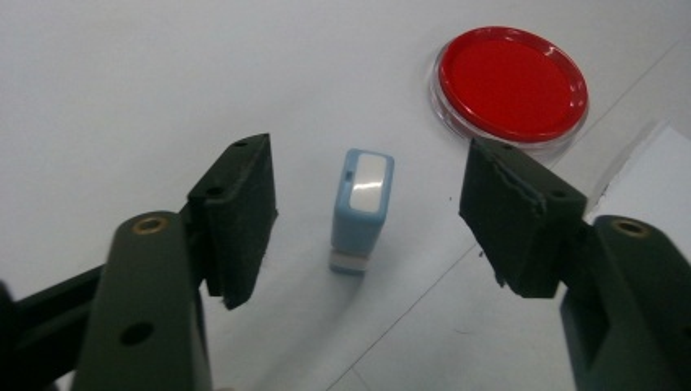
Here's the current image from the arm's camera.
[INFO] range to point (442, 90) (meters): 0.176
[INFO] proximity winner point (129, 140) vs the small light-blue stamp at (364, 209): small light-blue stamp at (364, 209)
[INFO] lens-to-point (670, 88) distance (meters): 0.202
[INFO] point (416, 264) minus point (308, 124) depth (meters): -0.028
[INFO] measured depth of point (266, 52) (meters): 0.196
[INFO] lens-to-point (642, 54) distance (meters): 0.214
